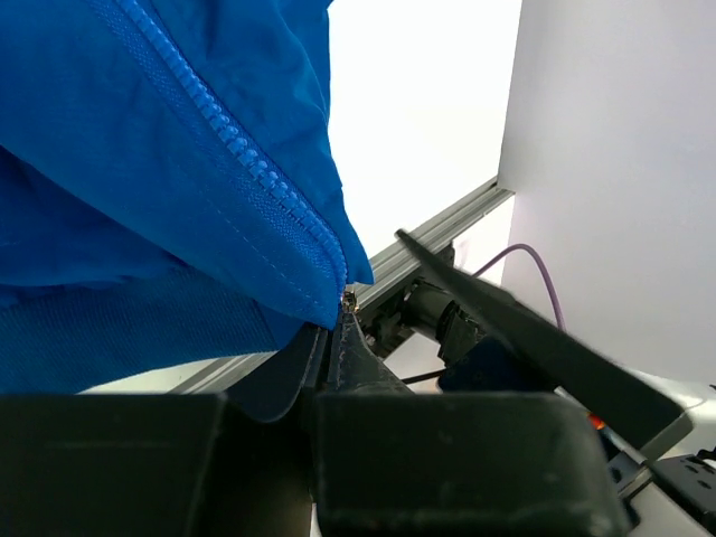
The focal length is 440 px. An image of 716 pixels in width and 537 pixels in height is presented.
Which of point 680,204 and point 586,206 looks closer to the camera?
point 680,204

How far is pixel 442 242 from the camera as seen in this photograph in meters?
0.568

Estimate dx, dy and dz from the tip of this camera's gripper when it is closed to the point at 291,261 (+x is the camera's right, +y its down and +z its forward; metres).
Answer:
(-0.012, -0.020, -0.021)

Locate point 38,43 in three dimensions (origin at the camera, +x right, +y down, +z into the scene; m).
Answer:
(-0.085, -0.062, 0.118)

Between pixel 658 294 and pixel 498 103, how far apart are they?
36.6 cm

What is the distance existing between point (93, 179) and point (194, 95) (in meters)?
0.041

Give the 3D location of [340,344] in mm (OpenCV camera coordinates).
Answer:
(-2, 18, 111)

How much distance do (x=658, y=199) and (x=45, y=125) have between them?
67.7cm

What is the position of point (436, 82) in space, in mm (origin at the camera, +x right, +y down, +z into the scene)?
(90, -196, 449)

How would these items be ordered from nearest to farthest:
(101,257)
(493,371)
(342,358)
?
(342,358) → (101,257) → (493,371)

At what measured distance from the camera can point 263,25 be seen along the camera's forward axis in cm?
17.9

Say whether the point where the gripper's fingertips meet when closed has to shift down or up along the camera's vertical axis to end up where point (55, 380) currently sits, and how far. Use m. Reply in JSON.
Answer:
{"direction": "down", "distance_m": 0.028}

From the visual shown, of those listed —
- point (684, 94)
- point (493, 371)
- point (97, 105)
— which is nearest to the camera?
point (97, 105)

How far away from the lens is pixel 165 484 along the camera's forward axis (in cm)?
3.2

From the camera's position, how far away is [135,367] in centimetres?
18.2

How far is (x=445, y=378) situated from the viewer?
22.4cm

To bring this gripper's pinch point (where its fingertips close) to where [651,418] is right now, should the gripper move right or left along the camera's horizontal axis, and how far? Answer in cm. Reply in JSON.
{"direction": "right", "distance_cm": 10.3}

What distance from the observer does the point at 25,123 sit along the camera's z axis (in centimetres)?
12.5

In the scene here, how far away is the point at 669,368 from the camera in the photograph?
26.59 inches

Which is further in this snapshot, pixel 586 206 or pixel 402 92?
pixel 586 206

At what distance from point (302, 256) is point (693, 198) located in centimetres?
62.5

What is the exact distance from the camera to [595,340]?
2.427 feet

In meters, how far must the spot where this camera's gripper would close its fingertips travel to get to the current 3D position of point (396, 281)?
0.375

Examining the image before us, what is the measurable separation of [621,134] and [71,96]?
0.641 meters

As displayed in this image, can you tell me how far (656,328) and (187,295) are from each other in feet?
2.373

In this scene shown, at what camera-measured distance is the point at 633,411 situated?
0.471 feet

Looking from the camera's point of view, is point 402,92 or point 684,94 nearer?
point 402,92
